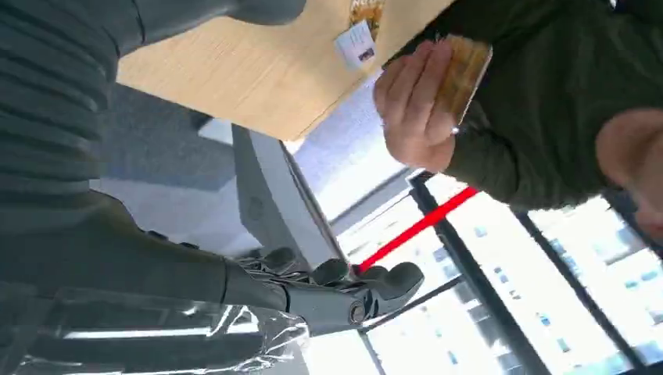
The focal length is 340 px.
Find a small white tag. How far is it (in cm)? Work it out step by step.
Location: (355, 44)
Endpoints: (342, 55), (371, 37)
Size in the image = √((371 - 342)² + (55 - 37)²) = 34 px
True size ≈ 5.0 cm
Distance = focal length × true size / size in the image = 340 × 5.0 / 34 = 50.0 cm
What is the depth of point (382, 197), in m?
3.390
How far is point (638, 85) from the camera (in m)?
0.550
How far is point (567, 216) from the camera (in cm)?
248.2
